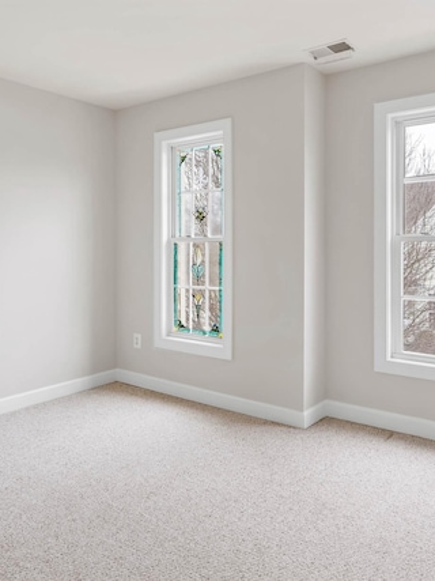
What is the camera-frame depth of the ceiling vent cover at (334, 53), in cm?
325.4
